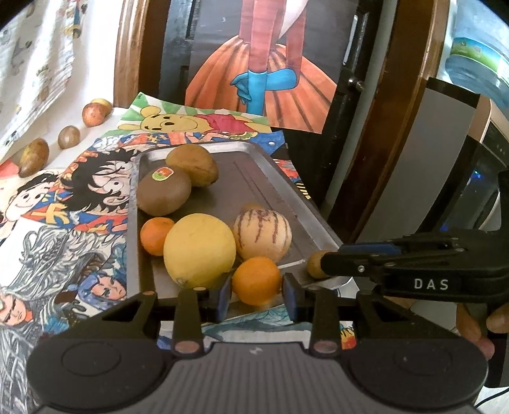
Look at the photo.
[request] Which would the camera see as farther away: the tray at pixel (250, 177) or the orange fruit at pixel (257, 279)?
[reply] tray
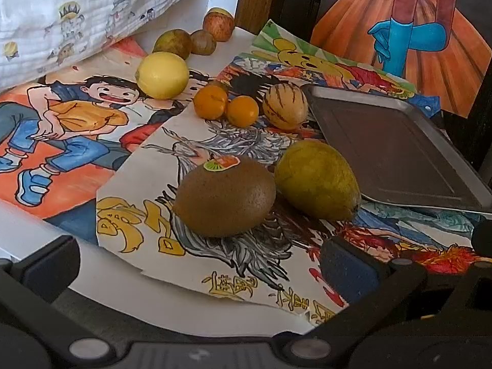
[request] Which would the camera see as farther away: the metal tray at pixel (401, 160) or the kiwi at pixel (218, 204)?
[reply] metal tray
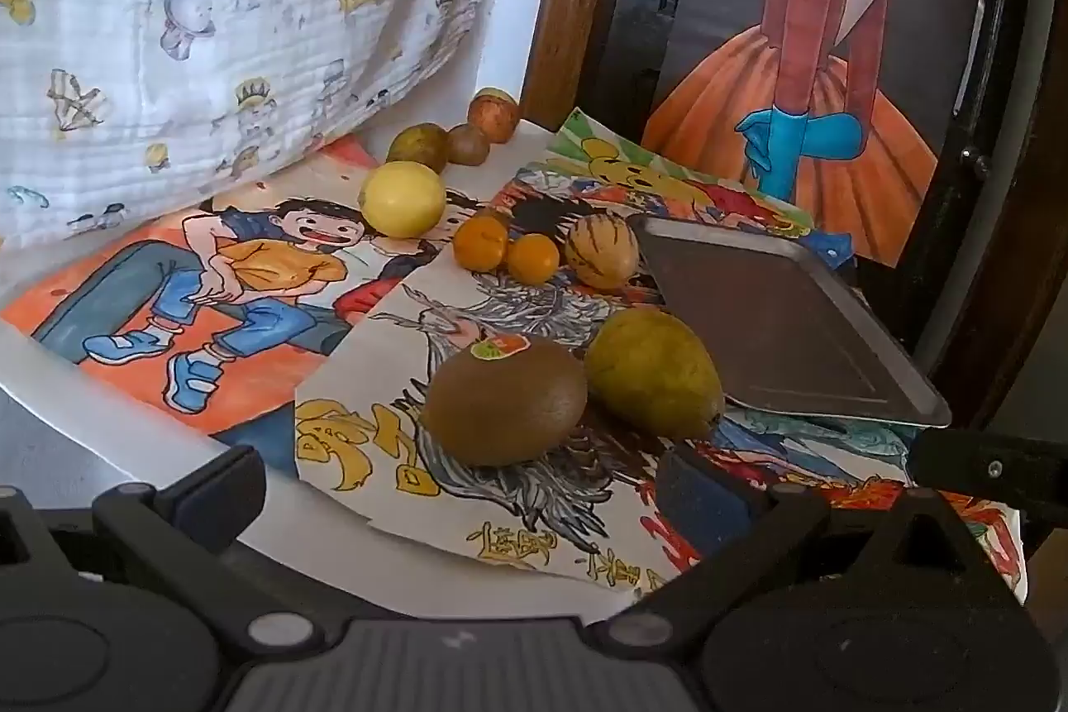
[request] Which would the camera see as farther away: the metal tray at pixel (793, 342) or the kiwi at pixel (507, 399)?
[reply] metal tray
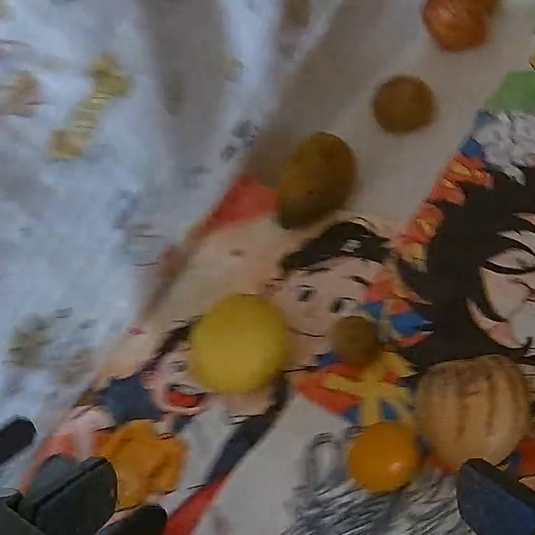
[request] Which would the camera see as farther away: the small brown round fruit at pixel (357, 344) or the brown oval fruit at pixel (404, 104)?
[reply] brown oval fruit
